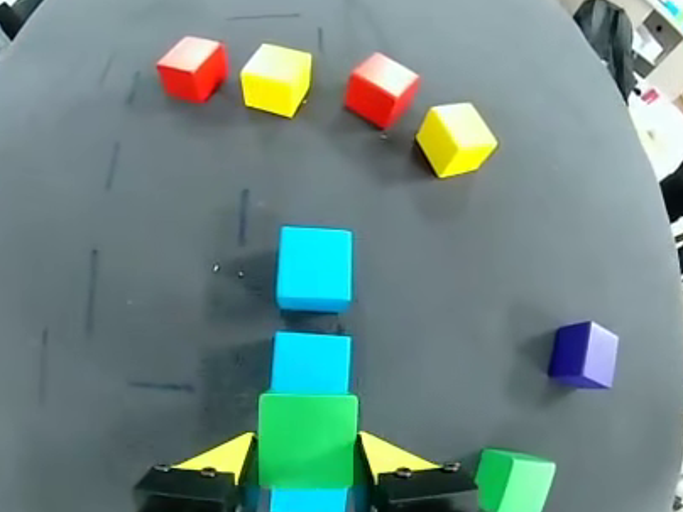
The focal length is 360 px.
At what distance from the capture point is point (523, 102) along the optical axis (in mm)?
240

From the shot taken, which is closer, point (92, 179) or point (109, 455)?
point (109, 455)

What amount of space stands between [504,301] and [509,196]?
0.224 feet

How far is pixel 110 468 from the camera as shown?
12.8cm

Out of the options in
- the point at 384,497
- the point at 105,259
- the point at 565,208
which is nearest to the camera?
the point at 384,497

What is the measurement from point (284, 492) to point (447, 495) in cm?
7.5

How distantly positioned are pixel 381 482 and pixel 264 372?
0.095 m

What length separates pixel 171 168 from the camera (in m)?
0.182

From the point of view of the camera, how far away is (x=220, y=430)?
14.5cm

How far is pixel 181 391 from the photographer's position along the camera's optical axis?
0.485 feet

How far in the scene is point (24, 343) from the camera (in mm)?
139

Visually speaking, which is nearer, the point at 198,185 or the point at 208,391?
the point at 208,391

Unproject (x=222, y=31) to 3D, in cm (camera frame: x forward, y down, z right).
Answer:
(22.4, -17.7, -8.5)

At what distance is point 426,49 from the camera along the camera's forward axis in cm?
24.1

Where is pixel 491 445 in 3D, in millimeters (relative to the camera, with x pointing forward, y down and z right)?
(159, 97, 83)

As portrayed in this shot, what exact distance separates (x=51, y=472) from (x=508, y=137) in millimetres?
358

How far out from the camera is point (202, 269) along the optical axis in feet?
0.549

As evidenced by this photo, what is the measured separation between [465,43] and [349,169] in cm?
18.2

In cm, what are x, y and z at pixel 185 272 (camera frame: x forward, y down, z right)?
(16.5, 0.7, -7.8)

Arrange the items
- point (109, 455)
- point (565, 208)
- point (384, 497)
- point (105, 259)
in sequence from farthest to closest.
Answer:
1. point (565, 208)
2. point (105, 259)
3. point (109, 455)
4. point (384, 497)

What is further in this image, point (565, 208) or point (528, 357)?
point (565, 208)

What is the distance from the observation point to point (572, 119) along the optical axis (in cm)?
24.7

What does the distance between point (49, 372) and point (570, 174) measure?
0.364 m
